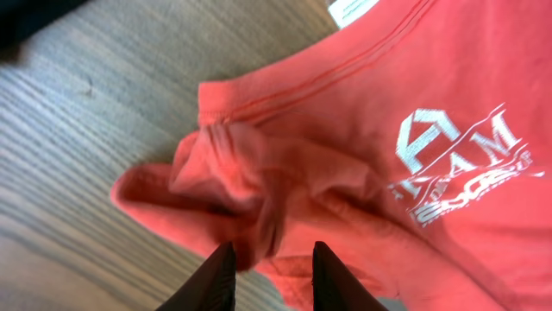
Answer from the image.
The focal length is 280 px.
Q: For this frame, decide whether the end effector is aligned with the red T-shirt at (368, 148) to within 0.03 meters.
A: no
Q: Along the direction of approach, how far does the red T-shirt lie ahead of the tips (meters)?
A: 0.087 meters
